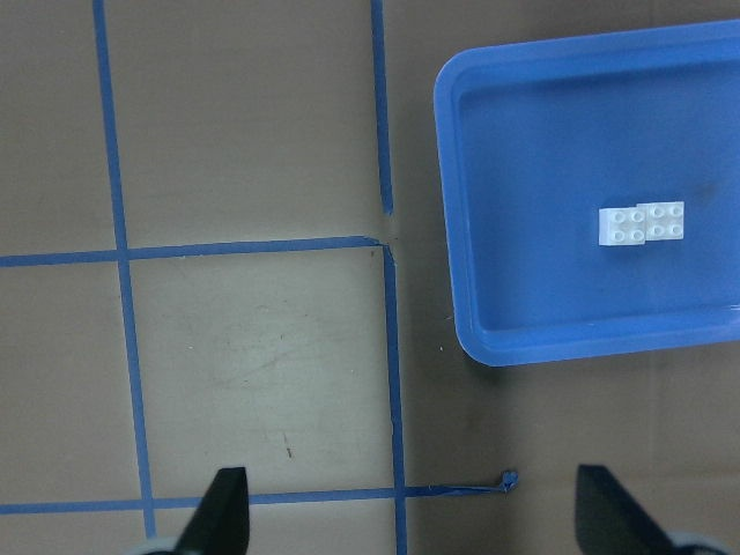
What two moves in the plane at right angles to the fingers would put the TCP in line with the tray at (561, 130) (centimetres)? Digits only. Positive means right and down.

15.0, -15.3

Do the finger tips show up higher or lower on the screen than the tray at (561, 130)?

lower

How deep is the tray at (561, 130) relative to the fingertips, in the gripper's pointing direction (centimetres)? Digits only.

33.1

